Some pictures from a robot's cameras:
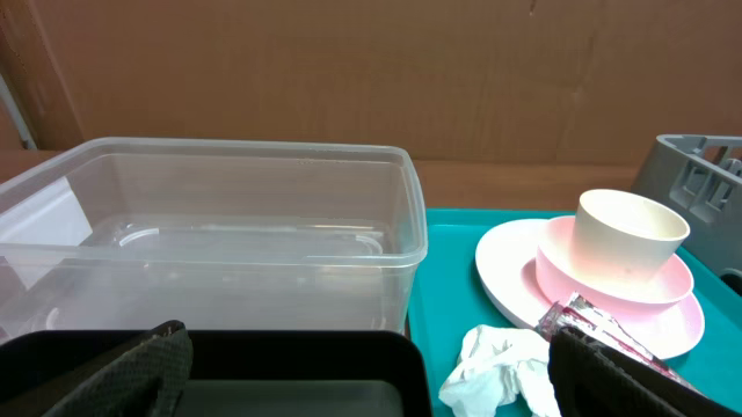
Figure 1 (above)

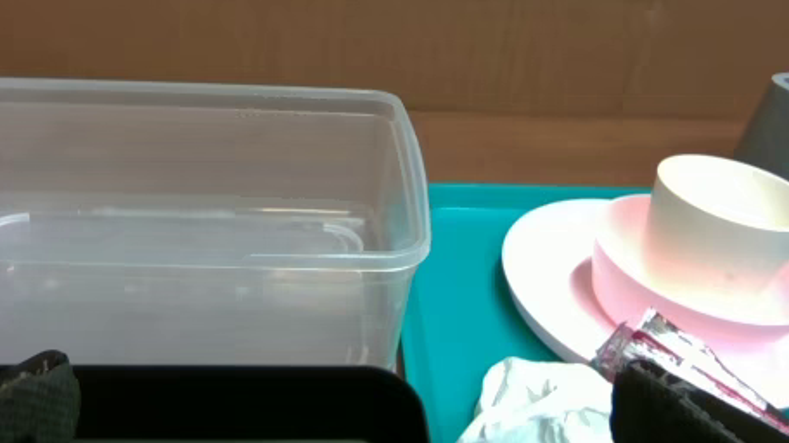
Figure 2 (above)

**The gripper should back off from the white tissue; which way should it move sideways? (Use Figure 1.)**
left

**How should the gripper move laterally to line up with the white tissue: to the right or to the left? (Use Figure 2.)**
right

